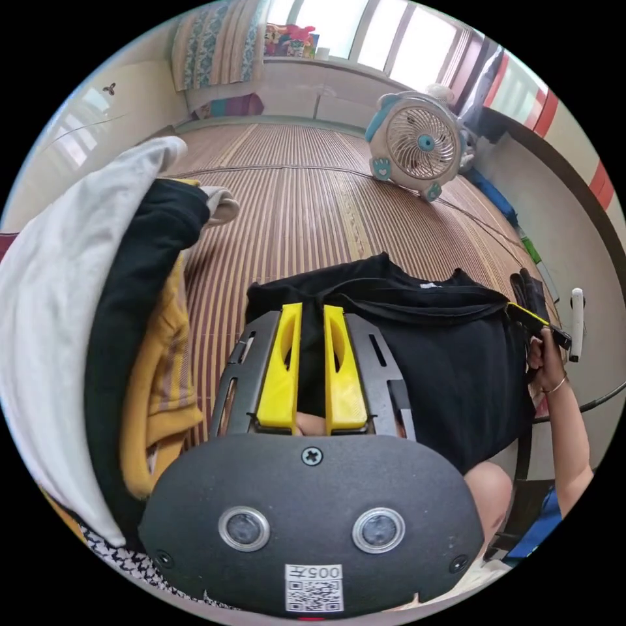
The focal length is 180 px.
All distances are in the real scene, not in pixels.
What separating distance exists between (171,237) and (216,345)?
13.9cm

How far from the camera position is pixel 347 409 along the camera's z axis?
0.065 meters

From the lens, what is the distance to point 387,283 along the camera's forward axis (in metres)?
0.246

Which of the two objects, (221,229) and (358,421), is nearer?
(358,421)

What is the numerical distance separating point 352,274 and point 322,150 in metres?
0.571

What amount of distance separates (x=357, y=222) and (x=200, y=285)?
0.292 meters

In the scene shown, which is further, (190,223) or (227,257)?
(227,257)

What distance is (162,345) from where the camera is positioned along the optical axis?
0.377 feet

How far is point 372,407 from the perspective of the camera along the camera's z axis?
6.5cm

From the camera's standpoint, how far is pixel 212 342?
0.656ft

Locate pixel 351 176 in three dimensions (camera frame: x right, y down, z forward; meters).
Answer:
(0.100, -0.382, 0.413)

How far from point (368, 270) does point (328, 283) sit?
0.211 feet

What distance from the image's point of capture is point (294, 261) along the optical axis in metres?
0.256

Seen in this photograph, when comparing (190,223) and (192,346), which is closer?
(190,223)

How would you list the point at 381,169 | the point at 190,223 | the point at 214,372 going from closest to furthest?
the point at 190,223, the point at 214,372, the point at 381,169

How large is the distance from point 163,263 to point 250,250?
7.03 inches

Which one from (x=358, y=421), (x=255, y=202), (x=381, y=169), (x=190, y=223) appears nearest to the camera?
(x=358, y=421)

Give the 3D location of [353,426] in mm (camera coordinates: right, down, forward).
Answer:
(14, 42, 61)

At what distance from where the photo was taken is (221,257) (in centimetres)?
24.6

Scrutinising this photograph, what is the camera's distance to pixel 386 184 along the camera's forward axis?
44.3 centimetres

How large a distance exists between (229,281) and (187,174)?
0.444 meters

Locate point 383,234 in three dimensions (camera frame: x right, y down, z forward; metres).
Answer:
(0.133, -0.158, 0.322)

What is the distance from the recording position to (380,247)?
30.2 cm
